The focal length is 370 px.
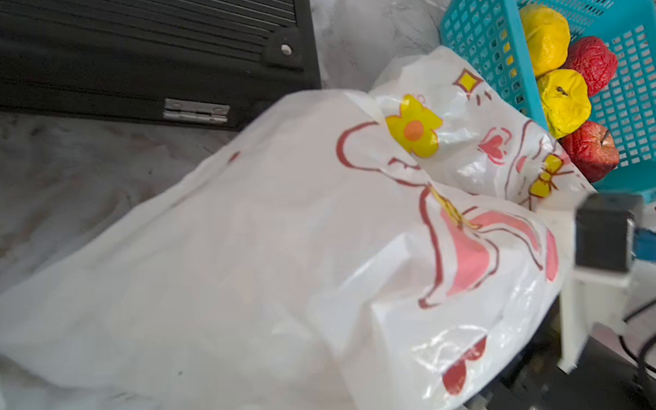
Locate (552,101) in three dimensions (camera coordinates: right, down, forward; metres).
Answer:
(0.238, -0.103, 0.362)

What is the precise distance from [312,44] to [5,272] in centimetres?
19.2

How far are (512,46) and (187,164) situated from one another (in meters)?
0.243

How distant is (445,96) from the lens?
0.188 meters

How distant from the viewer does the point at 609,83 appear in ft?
1.531

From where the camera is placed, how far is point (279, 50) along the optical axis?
8.73 inches

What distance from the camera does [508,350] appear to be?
0.099 meters

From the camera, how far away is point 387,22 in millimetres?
351

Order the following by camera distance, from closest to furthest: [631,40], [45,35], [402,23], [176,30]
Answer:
1. [45,35]
2. [176,30]
3. [402,23]
4. [631,40]

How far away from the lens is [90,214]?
0.224m

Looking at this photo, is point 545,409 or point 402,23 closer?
point 545,409

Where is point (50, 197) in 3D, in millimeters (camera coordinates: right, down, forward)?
(-140, -3, 218)

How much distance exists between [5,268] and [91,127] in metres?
0.078

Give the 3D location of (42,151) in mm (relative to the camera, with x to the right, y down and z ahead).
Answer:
(-145, -26, 222)

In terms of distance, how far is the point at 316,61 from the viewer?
0.770ft

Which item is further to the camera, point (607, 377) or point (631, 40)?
point (631, 40)

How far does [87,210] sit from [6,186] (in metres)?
0.033

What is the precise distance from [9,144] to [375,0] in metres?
0.285

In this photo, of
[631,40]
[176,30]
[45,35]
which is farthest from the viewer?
[631,40]

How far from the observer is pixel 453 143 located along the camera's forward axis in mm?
188

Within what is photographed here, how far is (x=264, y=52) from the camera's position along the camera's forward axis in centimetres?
21.8

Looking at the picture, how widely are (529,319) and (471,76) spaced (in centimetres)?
13.3

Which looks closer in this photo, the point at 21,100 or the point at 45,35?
the point at 45,35
